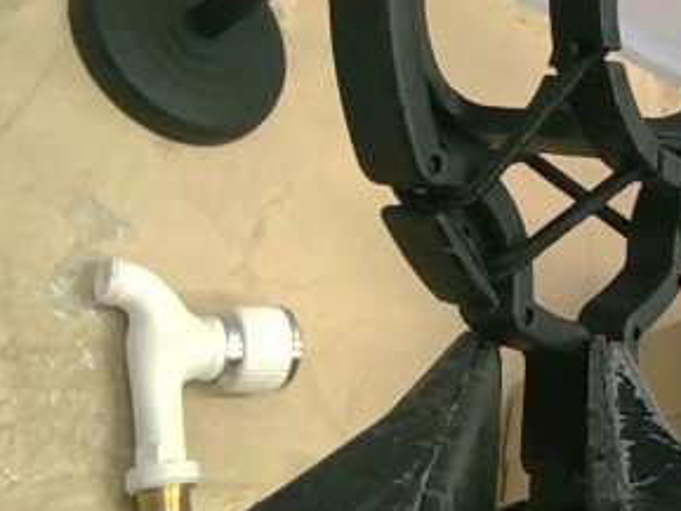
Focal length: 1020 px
farther from camera: pixel (215, 413) or pixel (660, 173)?

pixel (215, 413)

farther from camera: pixel (533, 45) or pixel (208, 370)?

pixel (533, 45)

farther from camera: pixel (302, 304) or pixel (498, 100)?

pixel (498, 100)

Does pixel (583, 140) fall at a range of less than 0.061 metres from the camera? Reply YES or NO.

NO

Please give distance of pixel (498, 100) from pixel (533, 45). A rough figure will do.

around 0.08 metres

